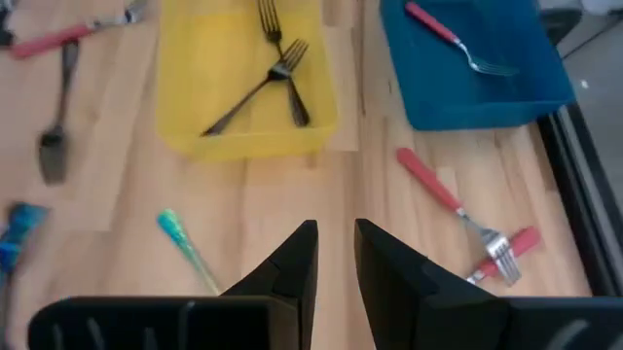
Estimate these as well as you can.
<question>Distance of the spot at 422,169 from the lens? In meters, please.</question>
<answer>0.379 m.</answer>
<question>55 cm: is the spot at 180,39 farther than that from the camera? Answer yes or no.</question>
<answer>No.</answer>
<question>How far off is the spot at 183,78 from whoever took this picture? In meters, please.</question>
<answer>0.402 m.</answer>
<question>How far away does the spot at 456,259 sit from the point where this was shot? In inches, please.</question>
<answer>13.7 in.</answer>
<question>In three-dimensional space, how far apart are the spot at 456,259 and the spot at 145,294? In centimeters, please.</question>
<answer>32.6 cm.</answer>
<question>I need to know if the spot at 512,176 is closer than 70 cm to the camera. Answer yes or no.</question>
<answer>Yes.</answer>
